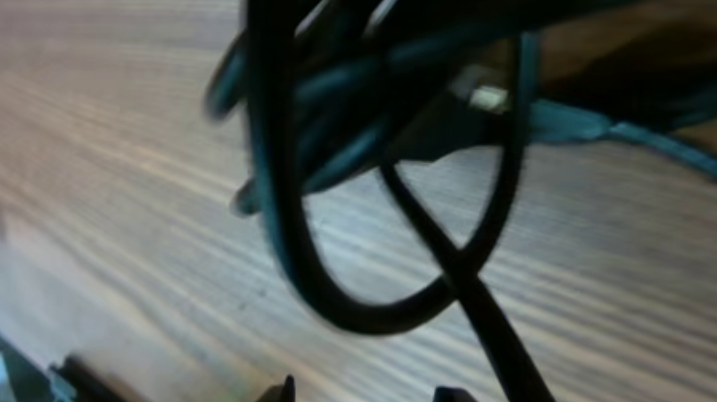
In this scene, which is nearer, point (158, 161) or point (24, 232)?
point (158, 161)

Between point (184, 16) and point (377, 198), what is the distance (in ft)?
0.370

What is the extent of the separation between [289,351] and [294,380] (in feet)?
0.052

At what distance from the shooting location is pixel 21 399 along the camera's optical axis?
2218mm

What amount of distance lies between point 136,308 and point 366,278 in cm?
19.7

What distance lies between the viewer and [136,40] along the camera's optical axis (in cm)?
24.1

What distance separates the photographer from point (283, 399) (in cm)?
8.5

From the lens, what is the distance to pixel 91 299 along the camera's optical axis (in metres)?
0.365

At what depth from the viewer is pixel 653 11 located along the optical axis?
117 mm

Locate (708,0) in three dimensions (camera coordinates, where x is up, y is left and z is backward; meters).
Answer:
(0.043, -0.076, -0.111)

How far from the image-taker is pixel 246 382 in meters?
0.275

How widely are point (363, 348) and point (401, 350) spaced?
0.066ft

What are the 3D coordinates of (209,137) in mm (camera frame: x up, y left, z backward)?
(27, 65, -230)

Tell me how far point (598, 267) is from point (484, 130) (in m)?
0.050

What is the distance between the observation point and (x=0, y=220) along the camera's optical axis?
1.415 feet

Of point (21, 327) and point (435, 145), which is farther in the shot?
point (21, 327)

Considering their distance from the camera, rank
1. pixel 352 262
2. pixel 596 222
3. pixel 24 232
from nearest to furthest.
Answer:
pixel 596 222
pixel 352 262
pixel 24 232

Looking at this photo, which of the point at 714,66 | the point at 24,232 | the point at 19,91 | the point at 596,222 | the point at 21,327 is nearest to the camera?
the point at 714,66

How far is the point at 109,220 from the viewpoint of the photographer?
1.027ft

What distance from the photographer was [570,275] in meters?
0.148

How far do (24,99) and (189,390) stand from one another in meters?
0.210

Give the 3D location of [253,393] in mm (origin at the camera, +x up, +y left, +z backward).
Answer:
(-104, 56, -275)

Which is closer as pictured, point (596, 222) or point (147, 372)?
point (596, 222)
